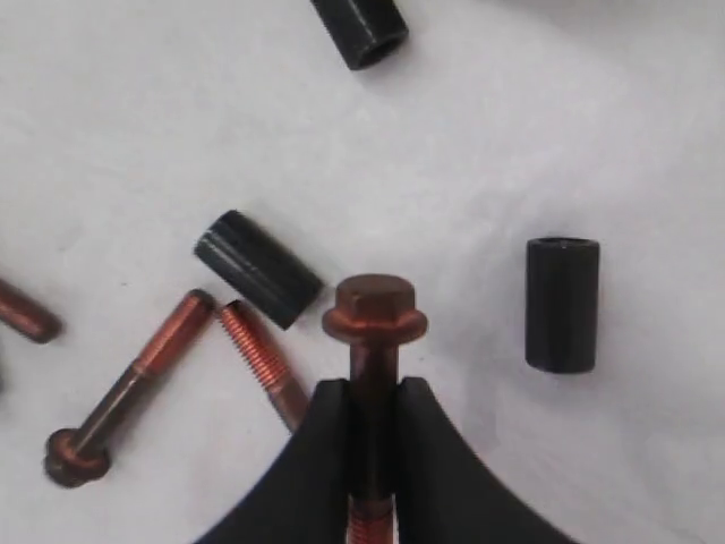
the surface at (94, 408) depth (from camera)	18.1 cm
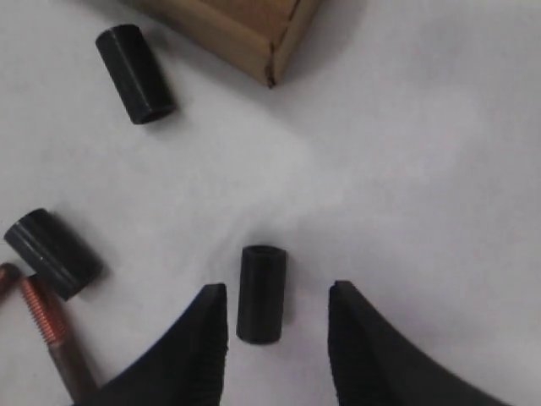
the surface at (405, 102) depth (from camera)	17.2 cm
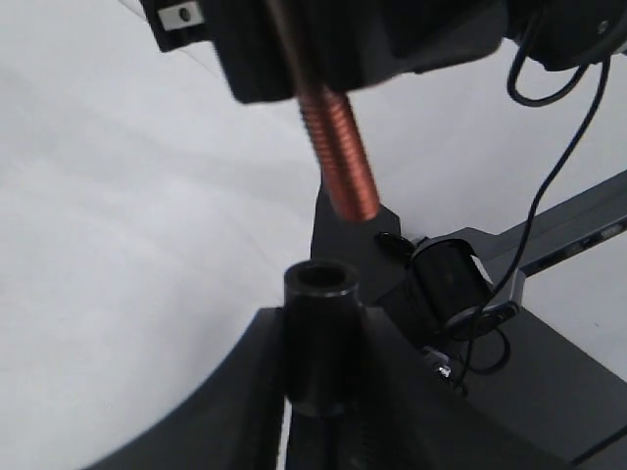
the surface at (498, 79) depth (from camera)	65.9 cm
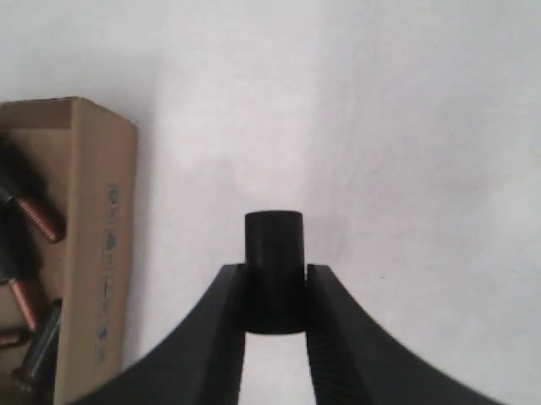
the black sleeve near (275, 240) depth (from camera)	11.5 cm
